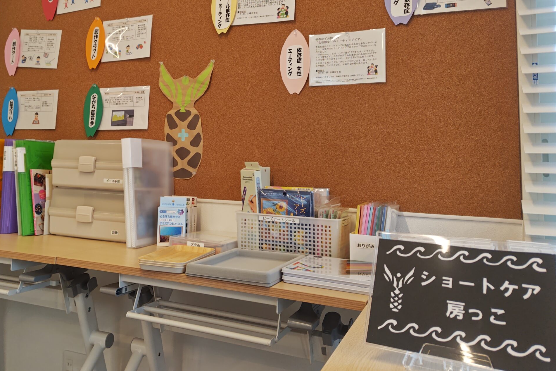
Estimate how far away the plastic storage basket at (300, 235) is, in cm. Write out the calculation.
Edges: (237, 232), (349, 237)
Physical span ≈ 30.4 cm
Span in pixels = √((349 − 237)² + (237 − 232)²) = 112 px
Focal length ≈ 500 px
Depth = focal length × physical span ÷ span in pixels = 500 × 30.4 ÷ 112 = 135.7 cm
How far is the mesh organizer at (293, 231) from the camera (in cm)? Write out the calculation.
Edges: (236, 232), (348, 237)
Physical span ≈ 30.2 cm
Span in pixels = √((348 − 236)² + (237 − 232)²) = 112 px
Depth = focal length × physical span ÷ span in pixels = 500 × 30.2 ÷ 112 = 134.8 cm
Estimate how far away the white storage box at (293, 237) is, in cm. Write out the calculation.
Edges: (236, 232), (348, 237)
Physical span ≈ 30.3 cm
Span in pixels = √((348 − 236)² + (237 − 232)²) = 112 px
Depth = focal length × physical span ÷ span in pixels = 500 × 30.3 ÷ 112 = 135.3 cm
